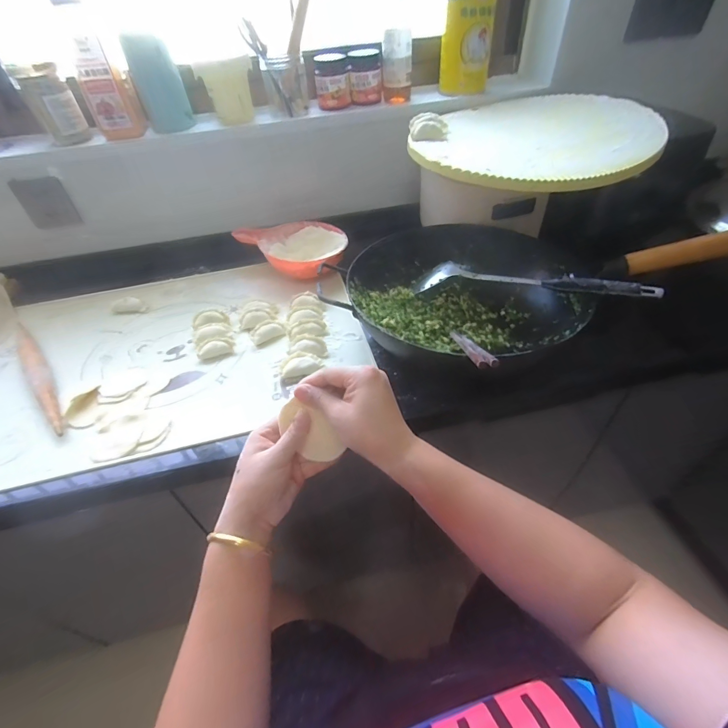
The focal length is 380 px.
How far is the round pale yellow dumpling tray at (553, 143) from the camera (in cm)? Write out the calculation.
Endpoints: (406, 143), (666, 143)
True size ≈ 43.6 cm
Size in pixels = 666 - 406 = 260 px
Distance = focal length × true size / size in pixels = 380 × 43.6 / 260 = 63.7 cm
